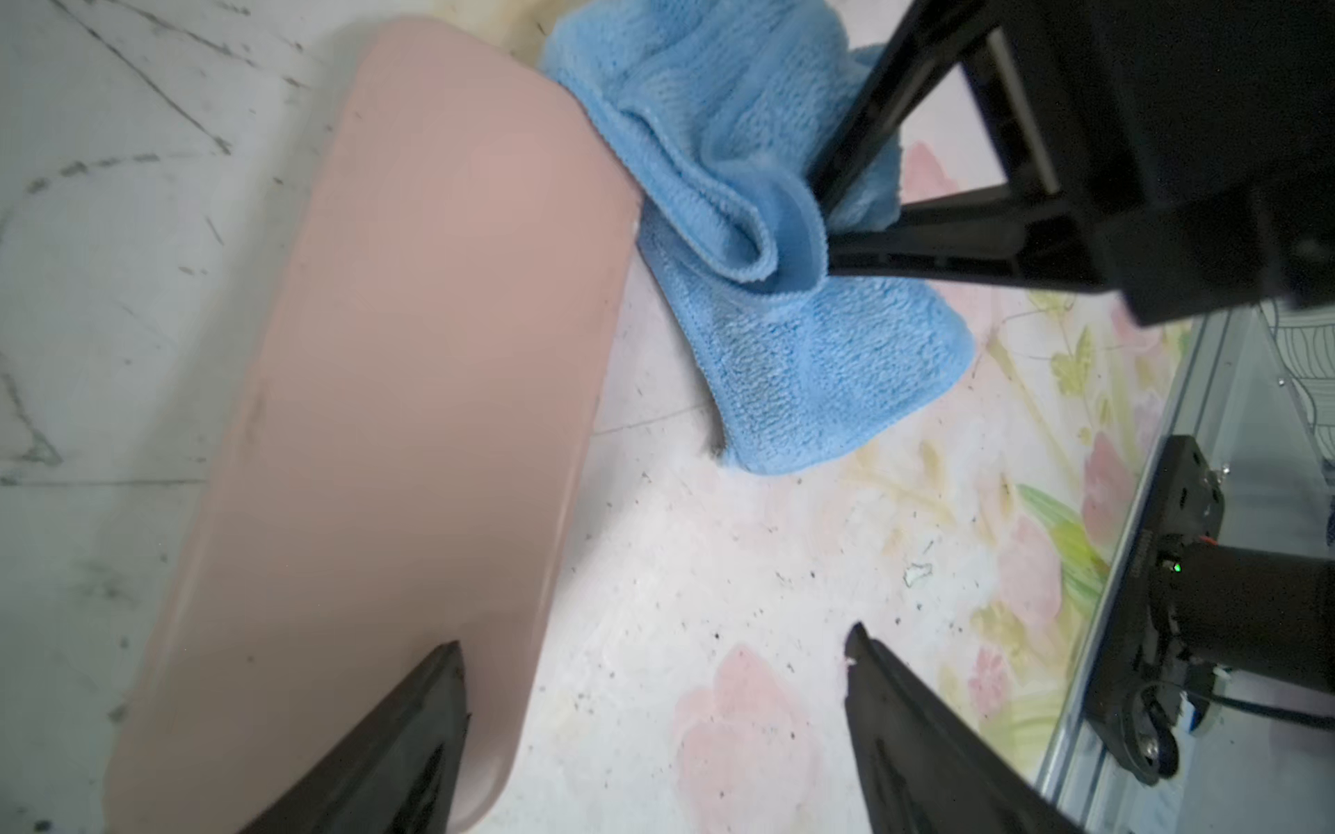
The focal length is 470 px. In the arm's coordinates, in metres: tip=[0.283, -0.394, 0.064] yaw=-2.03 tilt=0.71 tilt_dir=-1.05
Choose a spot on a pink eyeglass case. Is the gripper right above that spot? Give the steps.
Pink eyeglass case: at (396, 434)
Where the gripper would land: (587, 605)
Offset right in the picture ≈ -0.050 m
Offset up in the picture ≈ 0.045 m
Picture right, in the arm's axes = (cos(yaw), sin(yaw)) = (cos(-2.03), sin(-2.03)) = (-0.443, -0.896)
Picture up, in the arm's axes = (-sin(yaw), cos(yaw)) = (0.896, -0.443)
Move = offset right × picture right + offset up × picture up = -0.050 × (-0.443, -0.896) + 0.045 × (0.896, -0.443) = (0.062, 0.025) m
Target = tip + move = (0.283, -0.394) + (0.062, 0.025) = (0.345, -0.369) m
Distance to move = √(0.062² + 0.025²) = 0.067 m
Lined up (within 0.02 m)? 0.067 ≥ 0.02, so no
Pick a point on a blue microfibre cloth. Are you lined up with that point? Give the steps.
Blue microfibre cloth: at (794, 361)
Where the gripper would land: (587, 605)
Offset right in the picture ≈ 0.058 m
Offset up in the picture ≈ 0.069 m
Picture right, in the arm's axes = (cos(yaw), sin(yaw)) = (cos(-2.03), sin(-2.03)) = (-0.443, -0.896)
Picture up, in the arm's axes = (-sin(yaw), cos(yaw)) = (0.896, -0.443)
Move = offset right × picture right + offset up × picture up = 0.058 × (-0.443, -0.896) + 0.069 × (0.896, -0.443) = (0.036, -0.083) m
Target = tip + move = (0.283, -0.394) + (0.036, -0.083) = (0.319, -0.477) m
Distance to move = √(0.036² + (-0.083)²) = 0.090 m
Lined up (within 0.02 m)? 0.090 ≥ 0.02, so no
